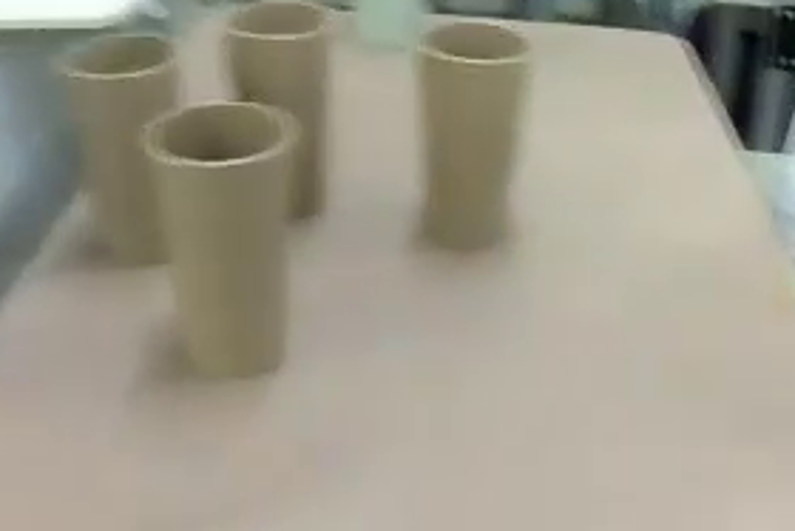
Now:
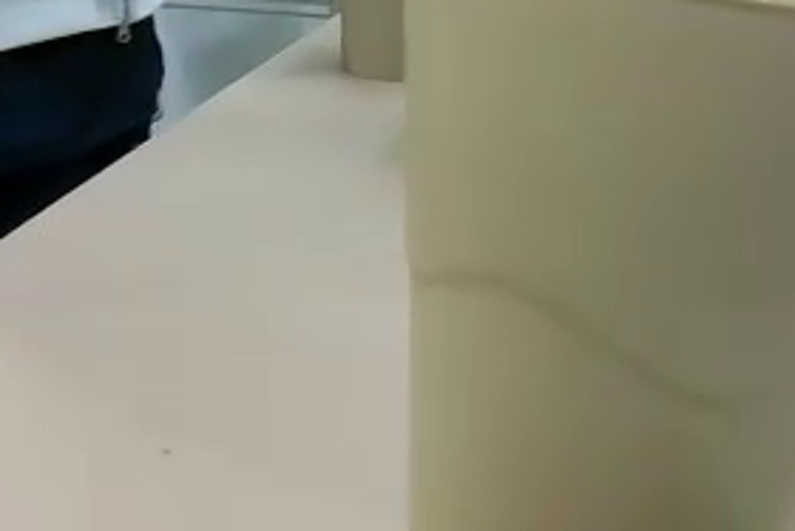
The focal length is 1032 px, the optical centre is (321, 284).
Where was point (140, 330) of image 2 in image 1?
out of view
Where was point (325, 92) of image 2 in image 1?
[95, 292]
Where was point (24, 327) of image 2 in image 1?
out of view
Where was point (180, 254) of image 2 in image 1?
out of view
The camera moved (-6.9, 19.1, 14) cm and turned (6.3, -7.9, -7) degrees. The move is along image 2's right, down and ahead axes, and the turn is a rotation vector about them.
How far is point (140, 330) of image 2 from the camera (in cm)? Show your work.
In image 1: out of view, so can't triangulate
Depth by eye ≈ 35.6 cm
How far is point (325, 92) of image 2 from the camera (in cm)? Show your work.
In image 1: (95, 292)
Lens distortion: small
Corrected for the turn = (95, 292) rotated by (-6.3, 7.9, 7) degrees = (233, 386)
Parallax in y = 386 - 92 = 294 px
Pixels from centre = 386 - 284 = 102 px
Depth = (focal length × move down - pixels from centre × move ahead) / parallax = (1032 × 19.1 - 102 × 14) / 294 = (19711.2 - 1428) / 294 = 18283.2 / 294 = 62.2 cm
